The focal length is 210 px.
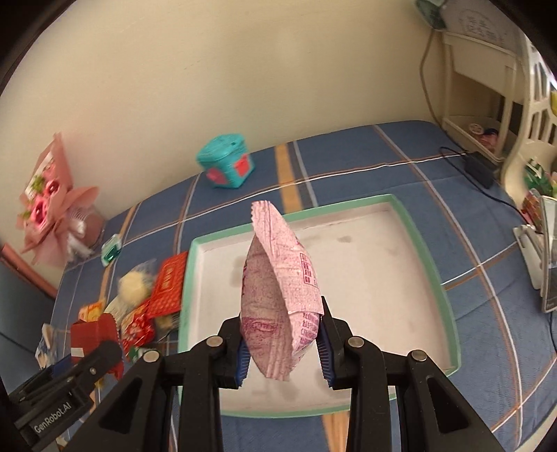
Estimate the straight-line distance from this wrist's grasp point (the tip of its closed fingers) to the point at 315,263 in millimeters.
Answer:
137

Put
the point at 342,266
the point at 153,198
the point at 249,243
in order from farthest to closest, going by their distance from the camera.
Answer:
1. the point at 153,198
2. the point at 249,243
3. the point at 342,266

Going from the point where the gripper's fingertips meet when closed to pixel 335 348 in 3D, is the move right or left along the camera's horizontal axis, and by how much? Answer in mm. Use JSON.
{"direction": "right", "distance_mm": 19}

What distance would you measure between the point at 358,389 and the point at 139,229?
51.0cm

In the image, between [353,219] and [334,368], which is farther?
[353,219]

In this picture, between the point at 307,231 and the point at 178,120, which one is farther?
the point at 178,120

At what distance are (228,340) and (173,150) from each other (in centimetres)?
52.6

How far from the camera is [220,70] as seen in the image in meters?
0.324

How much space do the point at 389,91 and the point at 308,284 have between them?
0.545 m

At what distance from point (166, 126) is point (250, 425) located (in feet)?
1.908

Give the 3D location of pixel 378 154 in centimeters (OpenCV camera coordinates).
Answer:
(18.1, -17.0, 34.8)

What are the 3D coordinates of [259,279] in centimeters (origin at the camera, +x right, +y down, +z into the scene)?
(-0.9, 1.4, 8.5)

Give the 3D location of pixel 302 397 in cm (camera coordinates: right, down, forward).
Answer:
(2.1, 15.4, 17.6)

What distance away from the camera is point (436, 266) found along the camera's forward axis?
212 mm

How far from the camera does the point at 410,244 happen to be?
0.746ft

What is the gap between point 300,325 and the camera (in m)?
0.076

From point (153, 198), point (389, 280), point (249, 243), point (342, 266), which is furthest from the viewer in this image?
point (153, 198)

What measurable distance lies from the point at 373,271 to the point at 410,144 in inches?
12.22

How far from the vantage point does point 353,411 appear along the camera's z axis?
0.156 feet

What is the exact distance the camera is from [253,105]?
401mm

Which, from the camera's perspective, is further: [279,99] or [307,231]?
[279,99]

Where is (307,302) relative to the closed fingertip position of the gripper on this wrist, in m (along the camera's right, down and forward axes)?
(0.009, -0.014, -0.047)

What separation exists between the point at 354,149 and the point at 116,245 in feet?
1.817

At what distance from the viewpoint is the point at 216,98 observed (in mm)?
374

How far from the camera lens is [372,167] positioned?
32.9cm

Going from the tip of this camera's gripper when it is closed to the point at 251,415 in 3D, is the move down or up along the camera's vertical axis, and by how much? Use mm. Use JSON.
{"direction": "down", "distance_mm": 124}

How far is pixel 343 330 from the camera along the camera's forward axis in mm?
85
